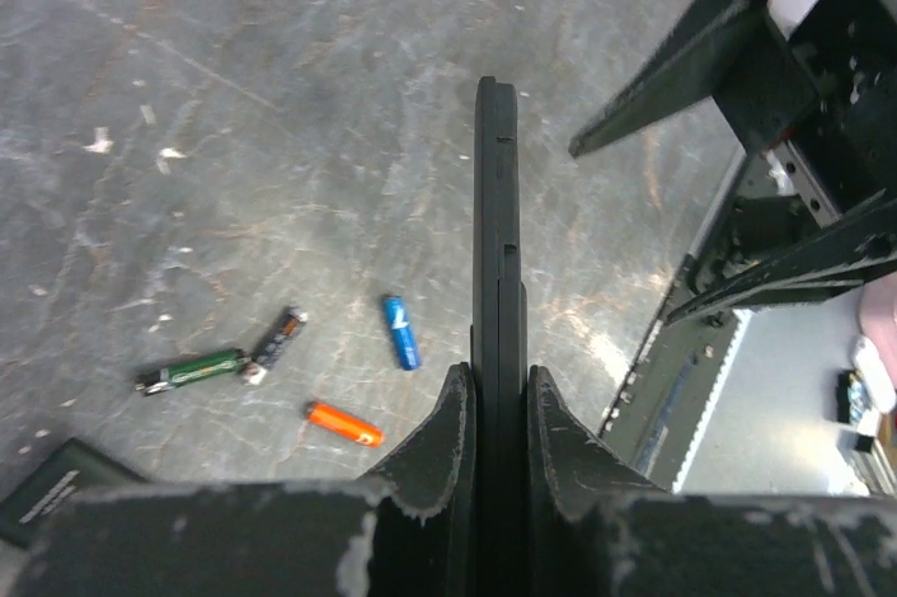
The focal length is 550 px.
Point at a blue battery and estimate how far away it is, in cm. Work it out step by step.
Pixel: (408, 356)
Endpoints: (391, 297), (412, 370)
Size in the image = √((412 - 391)² + (370 - 297)²) = 76 px
Actual size ≈ 4.3 cm
Depth = focal length × actual size / size in the image = 550 × 4.3 / 76 = 31.1 cm
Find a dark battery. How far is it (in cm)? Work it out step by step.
Pixel: (292, 320)
Endpoints: (246, 382), (301, 310)
Size in the image = √((301 - 246)² + (382 - 310)²) = 91 px
Actual size ≈ 4.2 cm
Depth = focal length × actual size / size in the image = 550 × 4.2 / 91 = 25.4 cm
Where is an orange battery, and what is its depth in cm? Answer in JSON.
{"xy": [330, 418], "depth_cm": 28.1}
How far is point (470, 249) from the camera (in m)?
0.347
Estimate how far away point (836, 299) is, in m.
0.756
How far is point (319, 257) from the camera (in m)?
0.284
